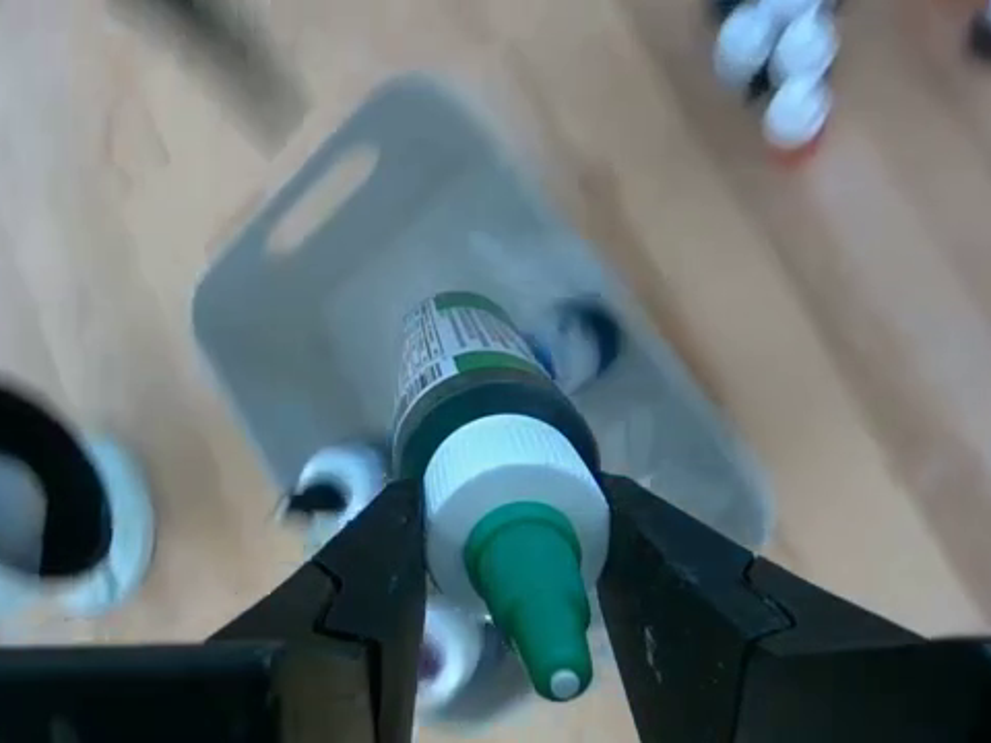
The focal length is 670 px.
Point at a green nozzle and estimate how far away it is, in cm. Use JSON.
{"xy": [521, 550], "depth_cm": 8.1}
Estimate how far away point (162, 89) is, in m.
0.38
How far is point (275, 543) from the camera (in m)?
0.35
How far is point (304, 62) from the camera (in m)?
0.34
